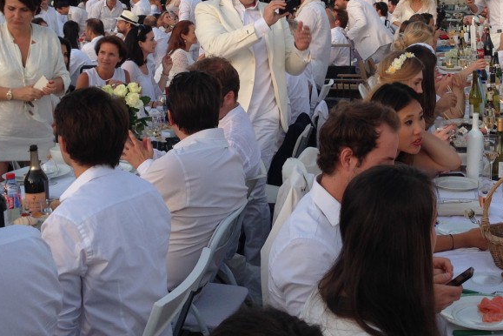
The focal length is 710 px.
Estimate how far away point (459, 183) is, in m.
3.914
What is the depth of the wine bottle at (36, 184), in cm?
362.3
